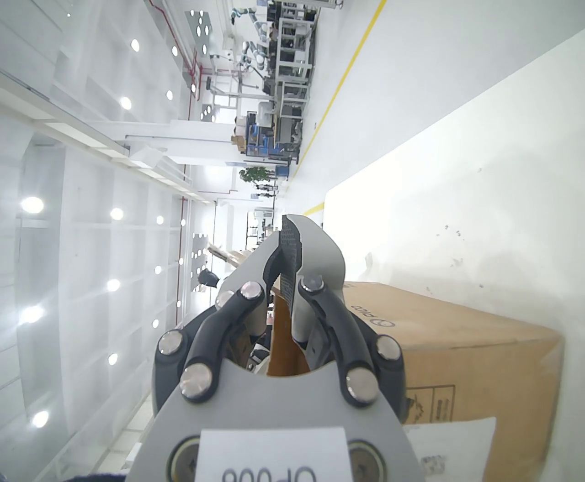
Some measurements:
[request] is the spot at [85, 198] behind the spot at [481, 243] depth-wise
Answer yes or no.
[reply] yes
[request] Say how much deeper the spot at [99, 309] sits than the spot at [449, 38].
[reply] 9.5 ft
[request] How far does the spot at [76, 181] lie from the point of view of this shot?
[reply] 11.5 ft
